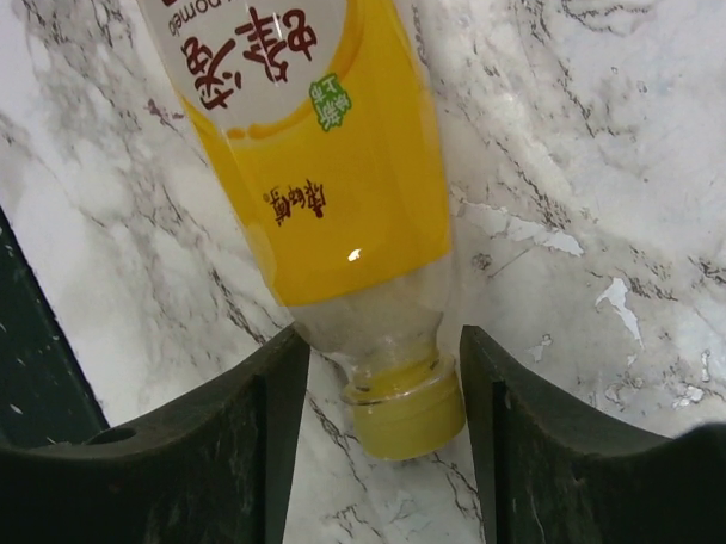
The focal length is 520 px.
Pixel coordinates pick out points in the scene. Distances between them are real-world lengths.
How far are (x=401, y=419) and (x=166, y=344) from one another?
0.325ft

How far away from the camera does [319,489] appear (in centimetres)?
17.2

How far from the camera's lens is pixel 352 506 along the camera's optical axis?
169 millimetres

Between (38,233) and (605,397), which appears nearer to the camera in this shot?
(605,397)

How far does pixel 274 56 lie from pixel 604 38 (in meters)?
0.092

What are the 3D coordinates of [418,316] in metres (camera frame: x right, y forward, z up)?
(0.013, 0.120, -0.010)

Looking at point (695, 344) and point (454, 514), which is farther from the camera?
point (454, 514)

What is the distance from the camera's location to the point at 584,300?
0.467 feet

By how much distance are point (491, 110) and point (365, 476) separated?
0.120 metres

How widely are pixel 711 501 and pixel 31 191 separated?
22.1 centimetres

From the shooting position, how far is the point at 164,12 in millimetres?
104

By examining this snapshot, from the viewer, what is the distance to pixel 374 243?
0.110m

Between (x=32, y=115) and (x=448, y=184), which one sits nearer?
(x=448, y=184)

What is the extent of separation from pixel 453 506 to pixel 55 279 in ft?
0.524

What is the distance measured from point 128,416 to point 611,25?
0.200 meters

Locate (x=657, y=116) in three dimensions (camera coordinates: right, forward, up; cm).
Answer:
(8.0, 13.3, 4.2)

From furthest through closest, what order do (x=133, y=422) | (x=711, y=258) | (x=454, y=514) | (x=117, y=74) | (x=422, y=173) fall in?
1. (x=117, y=74)
2. (x=454, y=514)
3. (x=711, y=258)
4. (x=422, y=173)
5. (x=133, y=422)

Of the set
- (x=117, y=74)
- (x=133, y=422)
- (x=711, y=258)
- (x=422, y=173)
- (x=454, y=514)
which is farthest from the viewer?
(x=117, y=74)

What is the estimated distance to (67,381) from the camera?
0.199m

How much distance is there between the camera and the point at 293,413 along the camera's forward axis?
128 mm

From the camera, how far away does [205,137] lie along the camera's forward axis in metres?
0.109

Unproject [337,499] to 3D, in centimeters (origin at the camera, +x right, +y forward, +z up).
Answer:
(-0.8, 17.0, -7.5)

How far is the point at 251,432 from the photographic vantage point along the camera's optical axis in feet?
0.309
